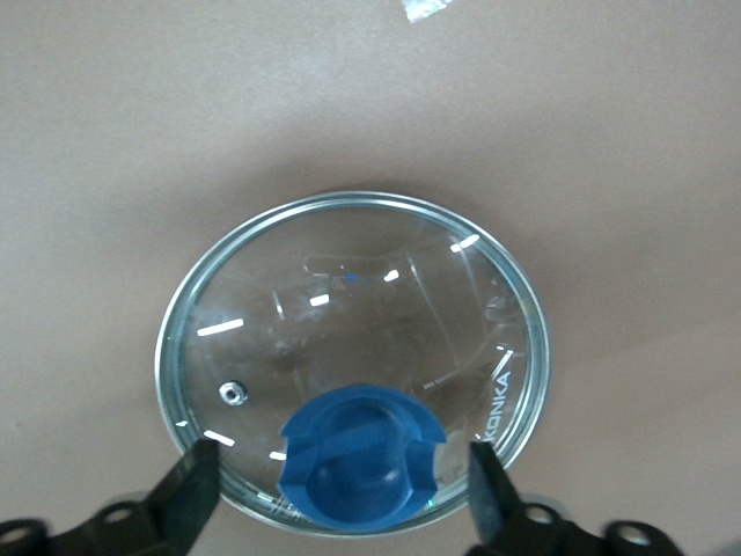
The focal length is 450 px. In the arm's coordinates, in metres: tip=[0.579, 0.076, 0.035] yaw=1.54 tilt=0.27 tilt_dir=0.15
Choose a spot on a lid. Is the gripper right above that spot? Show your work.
Lid: pixel (336, 290)
Where the gripper would land: (345, 452)
Error right in the picture: about -0.001 m
Error up in the picture: about 0.048 m
Picture right, in the arm's axes = (cos(yaw), sin(yaw)) = (cos(1.54), sin(1.54)) = (0.031, 1.000)
Picture up, in the arm's axes = (-sin(yaw), cos(yaw)) = (-1.000, 0.031)
Move = error right * picture right + error up * picture up = -0.001 * (0.031, 1.000) + 0.048 * (-1.000, 0.031) = (-0.048, 0.000) m
New position = tip + move = (0.579, 0.076) + (-0.048, 0.000) = (0.531, 0.076) m
Length of the move = sqrt((-0.048)^2 + 0.000^2) = 0.048 m
Lined up (within 0.02 m)? 0.048 >= 0.02, so no
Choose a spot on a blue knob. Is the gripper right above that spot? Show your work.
Blue knob: pixel (361, 440)
Where the gripper would land: (345, 452)
Error right in the picture: about 0.007 m
Error up in the picture: about 0.014 m
Picture right, in the arm's axes = (cos(yaw), sin(yaw)) = (cos(1.54), sin(1.54)) = (0.031, 1.000)
Picture up, in the arm's axes = (-sin(yaw), cos(yaw)) = (-1.000, 0.031)
Move = error right * picture right + error up * picture up = 0.007 * (0.031, 1.000) + 0.014 * (-1.000, 0.031) = (-0.014, 0.007) m
New position = tip + move = (0.579, 0.076) + (-0.014, 0.007) = (0.565, 0.083) m
Length of the move = sqrt((-0.014)^2 + 0.007^2) = 0.016 m
Lined up (within 0.02 m)? 0.016 < 0.02, so yes
